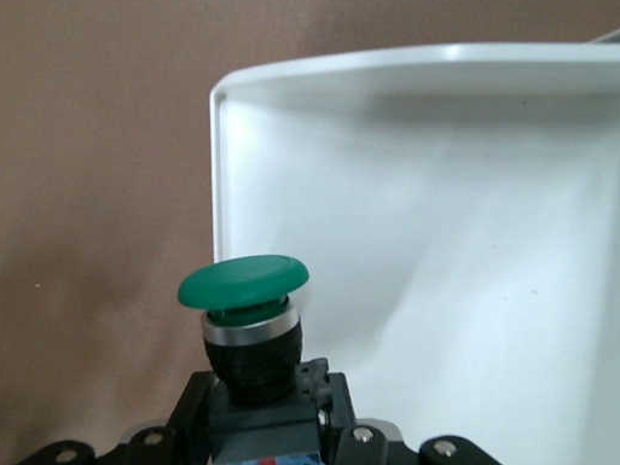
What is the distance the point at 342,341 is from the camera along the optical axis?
209 millimetres

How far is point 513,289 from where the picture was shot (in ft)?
0.676

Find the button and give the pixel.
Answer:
(244, 333)

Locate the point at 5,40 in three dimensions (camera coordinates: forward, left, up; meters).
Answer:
(0.254, 0.171, 0.108)

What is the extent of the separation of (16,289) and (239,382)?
216 millimetres

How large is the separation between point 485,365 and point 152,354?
0.631 ft

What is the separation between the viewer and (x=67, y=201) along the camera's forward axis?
0.889 ft

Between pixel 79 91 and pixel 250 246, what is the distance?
155 millimetres

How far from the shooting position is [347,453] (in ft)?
0.359

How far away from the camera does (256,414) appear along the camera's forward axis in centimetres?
13.2

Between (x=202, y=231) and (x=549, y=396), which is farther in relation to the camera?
(x=202, y=231)

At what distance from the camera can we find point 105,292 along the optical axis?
281mm

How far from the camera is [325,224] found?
192 millimetres

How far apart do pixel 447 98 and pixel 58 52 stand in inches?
8.48

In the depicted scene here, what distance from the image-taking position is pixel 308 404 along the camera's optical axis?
0.133 m

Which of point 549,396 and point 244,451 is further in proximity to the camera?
point 549,396

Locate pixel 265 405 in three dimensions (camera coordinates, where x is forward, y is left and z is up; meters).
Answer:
(0.134, 0.013, -0.050)
